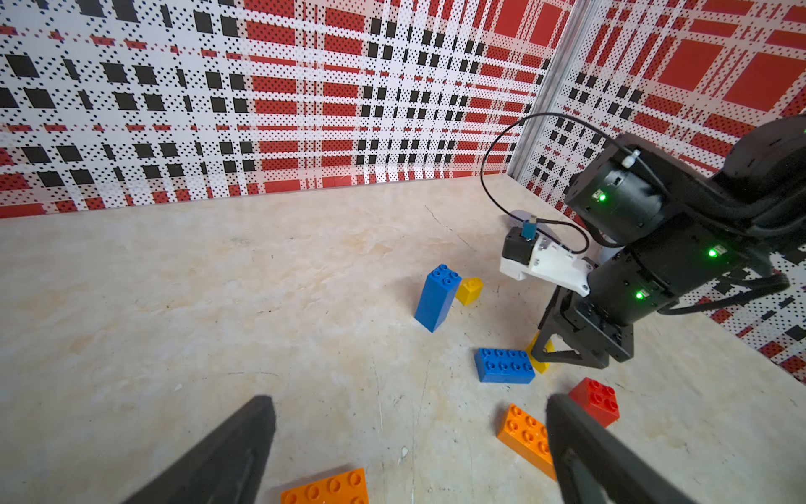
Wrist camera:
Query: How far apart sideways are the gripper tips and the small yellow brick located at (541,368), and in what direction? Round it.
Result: 17 centimeters right
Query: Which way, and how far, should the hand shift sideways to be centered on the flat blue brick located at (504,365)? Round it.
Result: 11 centimeters right
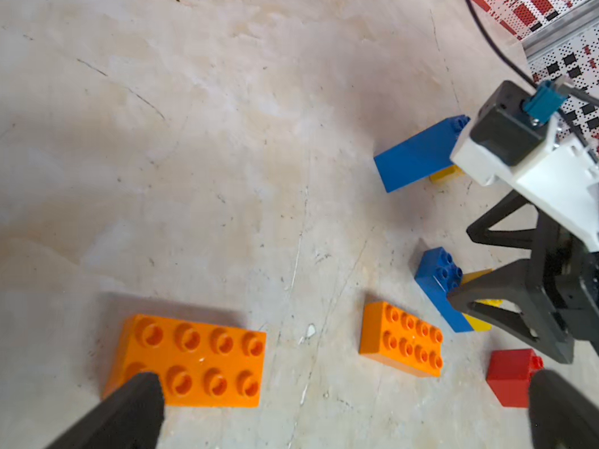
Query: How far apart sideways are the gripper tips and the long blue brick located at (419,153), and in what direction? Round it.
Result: 6 centimeters right
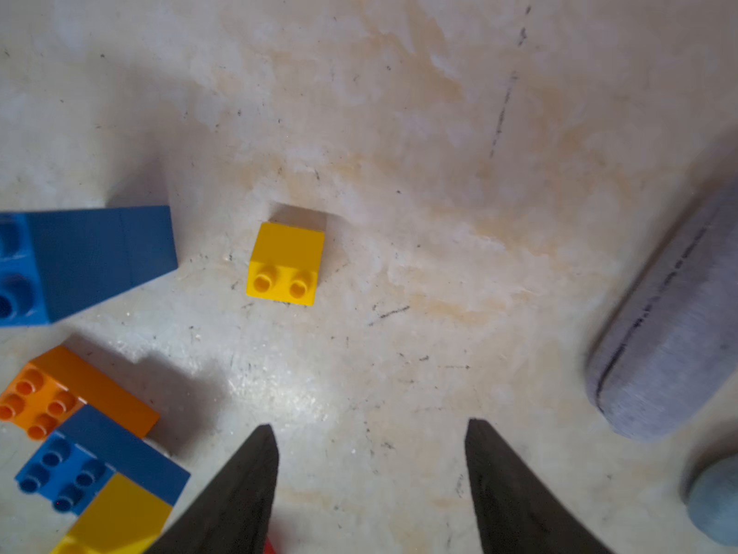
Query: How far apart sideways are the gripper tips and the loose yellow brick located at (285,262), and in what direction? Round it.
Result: 4 centimeters left
